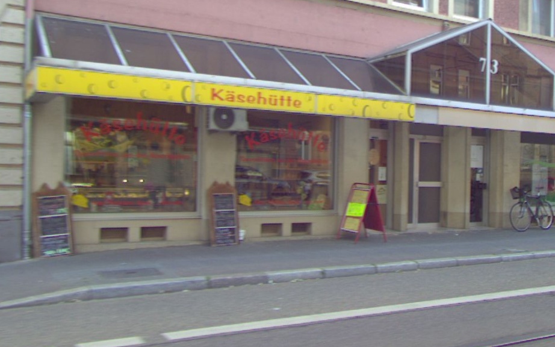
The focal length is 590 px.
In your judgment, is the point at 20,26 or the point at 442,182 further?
the point at 442,182

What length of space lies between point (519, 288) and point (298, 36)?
6.63m

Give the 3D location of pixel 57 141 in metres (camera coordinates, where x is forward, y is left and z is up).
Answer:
(9.91, 3.60, 0.51)

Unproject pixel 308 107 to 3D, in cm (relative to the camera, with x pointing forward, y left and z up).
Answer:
(1032, -55, 111)

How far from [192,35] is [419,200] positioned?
284 inches

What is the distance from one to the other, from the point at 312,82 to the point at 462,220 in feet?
20.5

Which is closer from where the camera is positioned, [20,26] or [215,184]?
[20,26]

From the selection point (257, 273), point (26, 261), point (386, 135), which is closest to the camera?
point (257, 273)

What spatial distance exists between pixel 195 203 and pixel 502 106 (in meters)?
6.87

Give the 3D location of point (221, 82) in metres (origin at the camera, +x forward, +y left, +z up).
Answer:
(9.56, 0.90, 1.39)

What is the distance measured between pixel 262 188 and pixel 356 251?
4572 millimetres

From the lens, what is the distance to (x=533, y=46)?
15.4m

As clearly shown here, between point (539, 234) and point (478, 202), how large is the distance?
235 cm

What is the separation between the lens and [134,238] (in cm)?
1054

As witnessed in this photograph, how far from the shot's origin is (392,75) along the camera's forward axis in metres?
12.0

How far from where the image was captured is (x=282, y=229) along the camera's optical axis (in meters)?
12.1

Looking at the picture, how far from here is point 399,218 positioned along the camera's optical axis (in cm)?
1348

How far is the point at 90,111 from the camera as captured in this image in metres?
12.4

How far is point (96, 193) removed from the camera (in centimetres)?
1272

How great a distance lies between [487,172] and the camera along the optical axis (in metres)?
15.1

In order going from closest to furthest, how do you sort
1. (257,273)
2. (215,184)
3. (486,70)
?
(257,273)
(215,184)
(486,70)

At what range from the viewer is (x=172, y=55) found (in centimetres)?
972
